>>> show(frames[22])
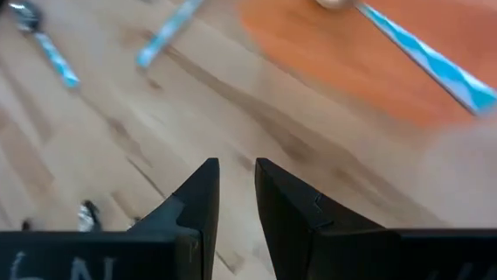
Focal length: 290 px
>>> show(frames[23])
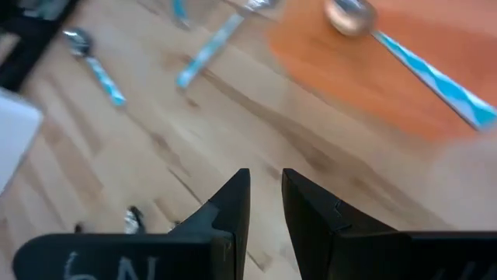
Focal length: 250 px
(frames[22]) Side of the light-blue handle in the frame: right.
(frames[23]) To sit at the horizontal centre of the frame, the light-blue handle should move left.
